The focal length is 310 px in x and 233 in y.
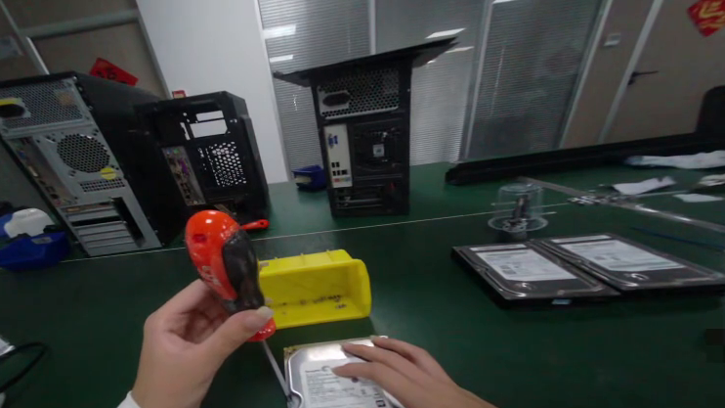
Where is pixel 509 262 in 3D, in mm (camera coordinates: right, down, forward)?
(175, 100, 424)

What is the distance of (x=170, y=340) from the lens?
0.142 m

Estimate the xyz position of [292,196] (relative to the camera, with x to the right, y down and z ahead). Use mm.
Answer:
(-238, -35, 1034)

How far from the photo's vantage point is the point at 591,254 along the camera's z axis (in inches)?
17.65

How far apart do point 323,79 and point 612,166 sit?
0.884 metres

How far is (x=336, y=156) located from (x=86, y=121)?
0.452 meters

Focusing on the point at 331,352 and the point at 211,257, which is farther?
the point at 331,352

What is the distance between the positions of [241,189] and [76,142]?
1.023 ft

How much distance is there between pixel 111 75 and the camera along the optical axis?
2.537 m

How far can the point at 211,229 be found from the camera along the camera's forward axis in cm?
12.9

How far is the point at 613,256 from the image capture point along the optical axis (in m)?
0.445

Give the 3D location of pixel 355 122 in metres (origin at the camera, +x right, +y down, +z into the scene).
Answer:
(-0.020, -0.198, 0.624)

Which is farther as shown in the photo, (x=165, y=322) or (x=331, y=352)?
(x=331, y=352)

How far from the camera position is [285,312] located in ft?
1.095

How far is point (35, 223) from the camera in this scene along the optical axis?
695mm

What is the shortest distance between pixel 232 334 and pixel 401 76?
0.593 meters

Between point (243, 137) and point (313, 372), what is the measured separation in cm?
54.9

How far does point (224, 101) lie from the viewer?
1.825 feet

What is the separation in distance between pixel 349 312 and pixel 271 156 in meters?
2.900

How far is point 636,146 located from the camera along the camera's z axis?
1.111m
